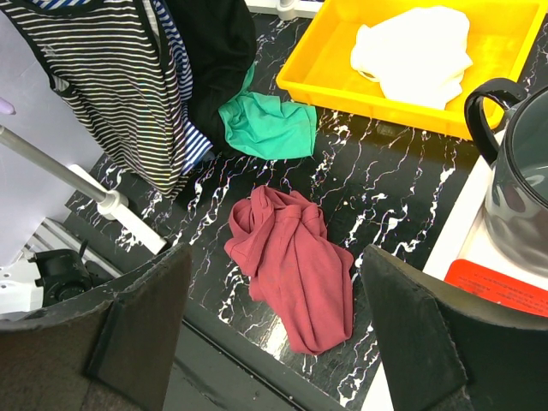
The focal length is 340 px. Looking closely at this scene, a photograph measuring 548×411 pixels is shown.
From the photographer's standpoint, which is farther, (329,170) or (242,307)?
(329,170)

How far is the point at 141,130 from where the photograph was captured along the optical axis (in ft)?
1.96

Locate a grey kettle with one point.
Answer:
(518, 163)

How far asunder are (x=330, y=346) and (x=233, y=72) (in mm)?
472

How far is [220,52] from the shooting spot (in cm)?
56.3

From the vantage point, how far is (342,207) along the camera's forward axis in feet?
1.76

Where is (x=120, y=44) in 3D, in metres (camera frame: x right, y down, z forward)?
(-0.224, -0.235, 0.473)

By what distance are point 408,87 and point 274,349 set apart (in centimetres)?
46.5

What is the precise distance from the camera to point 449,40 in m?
0.55

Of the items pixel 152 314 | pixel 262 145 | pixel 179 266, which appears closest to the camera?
pixel 152 314

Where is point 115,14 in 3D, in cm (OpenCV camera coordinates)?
(-21.3, -25.6, 43.4)

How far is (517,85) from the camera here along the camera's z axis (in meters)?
0.18

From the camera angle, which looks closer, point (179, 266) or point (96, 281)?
point (179, 266)

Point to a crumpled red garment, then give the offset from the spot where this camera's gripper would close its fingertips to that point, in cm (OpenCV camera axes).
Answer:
(295, 266), offset (2.7, 5.9, 30.8)

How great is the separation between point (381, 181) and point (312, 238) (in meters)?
0.16

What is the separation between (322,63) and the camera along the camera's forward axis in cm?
67.6

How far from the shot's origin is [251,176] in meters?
0.62

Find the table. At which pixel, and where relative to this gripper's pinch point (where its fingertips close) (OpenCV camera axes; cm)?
(229, 289), offset (-7.5, 11.2, 39.5)

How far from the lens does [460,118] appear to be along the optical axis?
46.8 centimetres

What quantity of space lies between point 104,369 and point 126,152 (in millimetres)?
699
